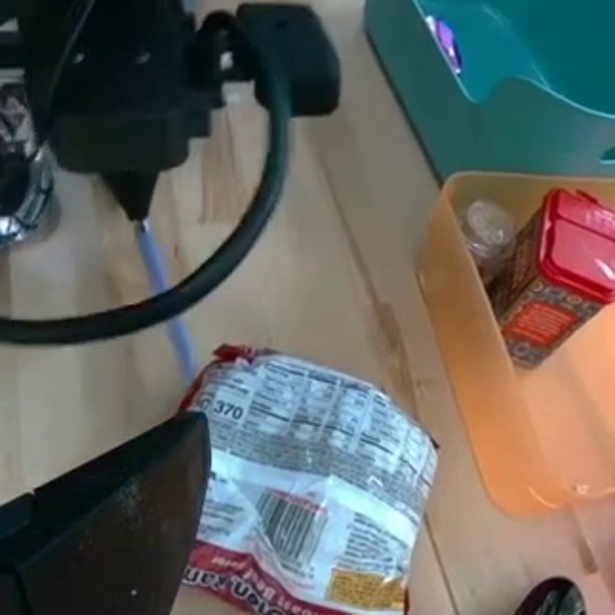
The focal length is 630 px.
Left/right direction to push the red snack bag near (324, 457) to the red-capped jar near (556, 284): right.
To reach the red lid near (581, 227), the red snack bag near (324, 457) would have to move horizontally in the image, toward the right.
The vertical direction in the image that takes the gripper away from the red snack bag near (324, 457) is up.
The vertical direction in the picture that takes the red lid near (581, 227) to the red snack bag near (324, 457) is down.
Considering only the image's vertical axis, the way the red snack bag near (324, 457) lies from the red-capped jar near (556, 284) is down.
